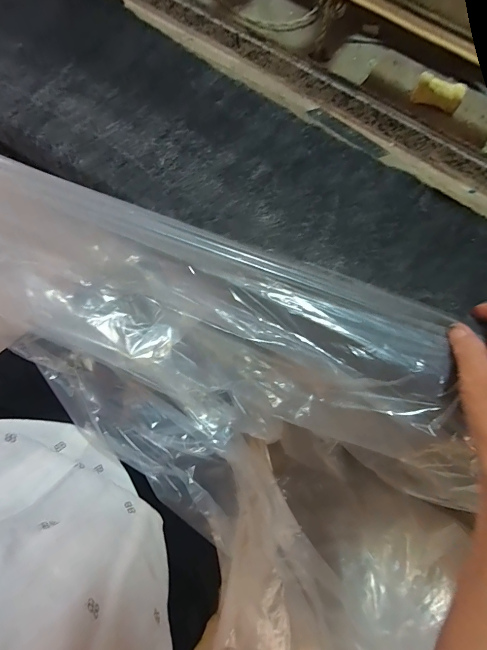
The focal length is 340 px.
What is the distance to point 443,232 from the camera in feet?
1.130

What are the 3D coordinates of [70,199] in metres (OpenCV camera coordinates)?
(-0.161, -0.117, 0.315)

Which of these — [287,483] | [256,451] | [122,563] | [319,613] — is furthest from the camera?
[287,483]

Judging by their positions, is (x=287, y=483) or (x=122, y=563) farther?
(x=287, y=483)

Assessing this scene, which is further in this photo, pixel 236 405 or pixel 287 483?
pixel 287 483

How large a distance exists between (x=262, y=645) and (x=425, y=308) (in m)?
0.579

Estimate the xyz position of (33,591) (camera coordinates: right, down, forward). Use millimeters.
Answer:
(-124, 157, 200)

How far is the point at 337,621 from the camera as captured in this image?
57.3cm

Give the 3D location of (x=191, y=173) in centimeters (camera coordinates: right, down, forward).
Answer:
(-5.5, -16.1, 35.9)

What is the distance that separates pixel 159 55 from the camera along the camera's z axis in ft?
1.292

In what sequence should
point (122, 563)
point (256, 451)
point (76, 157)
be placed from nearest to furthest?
point (122, 563) → point (76, 157) → point (256, 451)

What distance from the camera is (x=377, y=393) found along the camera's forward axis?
32.3 centimetres

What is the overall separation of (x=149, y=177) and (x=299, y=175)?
15.8cm

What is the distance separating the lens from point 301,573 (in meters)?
0.550

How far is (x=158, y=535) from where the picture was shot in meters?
0.312

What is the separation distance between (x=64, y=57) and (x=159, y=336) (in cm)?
34.2

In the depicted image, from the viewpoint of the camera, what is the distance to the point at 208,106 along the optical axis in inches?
14.99

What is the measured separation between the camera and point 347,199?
353 millimetres

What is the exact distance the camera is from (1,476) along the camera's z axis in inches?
10.44

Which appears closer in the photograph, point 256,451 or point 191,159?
point 191,159

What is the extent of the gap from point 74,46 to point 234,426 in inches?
19.12

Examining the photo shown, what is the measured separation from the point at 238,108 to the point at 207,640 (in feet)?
2.233

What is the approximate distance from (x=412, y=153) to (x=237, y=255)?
0.236 m
